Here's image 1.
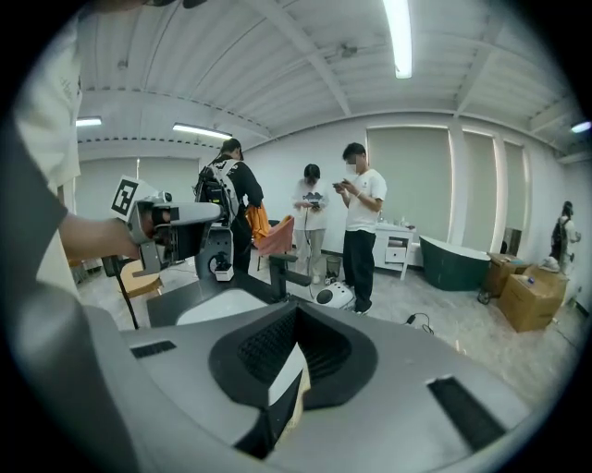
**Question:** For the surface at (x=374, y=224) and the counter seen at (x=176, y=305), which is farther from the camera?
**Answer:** The surface at (x=374, y=224).

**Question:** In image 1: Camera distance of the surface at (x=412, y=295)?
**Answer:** 4.7 ft.

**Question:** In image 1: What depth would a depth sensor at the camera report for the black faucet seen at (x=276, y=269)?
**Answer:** 1.5 ft.

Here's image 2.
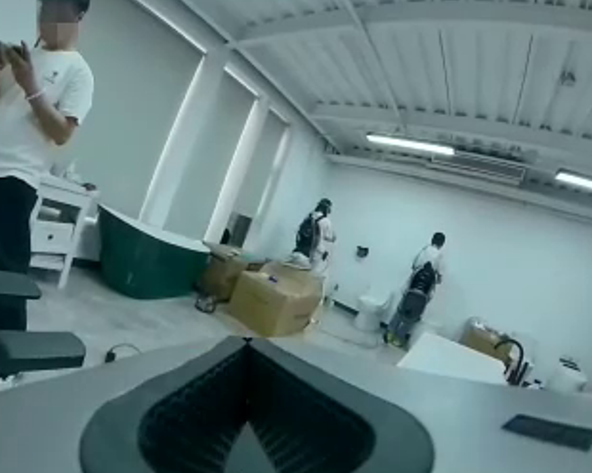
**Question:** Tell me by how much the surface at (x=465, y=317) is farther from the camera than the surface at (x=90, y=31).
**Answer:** 8.0 ft.

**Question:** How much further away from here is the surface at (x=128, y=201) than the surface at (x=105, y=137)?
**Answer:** 1.4 ft.

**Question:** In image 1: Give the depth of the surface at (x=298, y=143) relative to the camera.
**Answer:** 9.7 ft.

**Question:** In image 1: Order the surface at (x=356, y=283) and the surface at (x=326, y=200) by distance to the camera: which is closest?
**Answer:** The surface at (x=356, y=283).

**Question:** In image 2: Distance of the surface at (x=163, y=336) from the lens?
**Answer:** 6.4 ft.

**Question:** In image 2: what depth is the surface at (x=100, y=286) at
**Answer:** 7.0 ft.

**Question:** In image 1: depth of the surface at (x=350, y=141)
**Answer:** 7.8 ft.

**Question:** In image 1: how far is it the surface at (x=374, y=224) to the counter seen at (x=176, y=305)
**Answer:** 5.0 ft.

